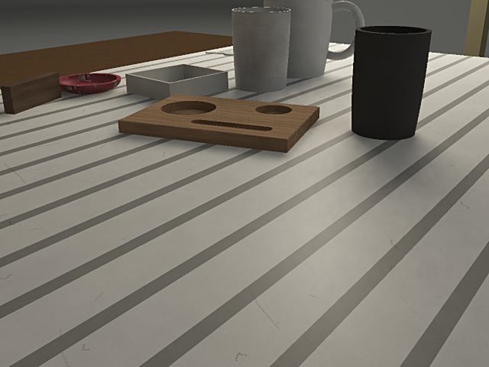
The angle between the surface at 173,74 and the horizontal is 90 deg.
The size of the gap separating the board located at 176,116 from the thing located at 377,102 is 3 centimeters.
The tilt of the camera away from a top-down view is 67 deg.
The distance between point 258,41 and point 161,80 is 12 centimeters.
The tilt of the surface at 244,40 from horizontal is 88 deg.
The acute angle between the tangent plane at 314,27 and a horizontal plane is 88 deg.
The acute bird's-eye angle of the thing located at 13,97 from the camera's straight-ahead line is 18 deg.
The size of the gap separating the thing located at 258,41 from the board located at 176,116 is 7 centimeters.
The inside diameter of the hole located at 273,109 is 3 centimeters.
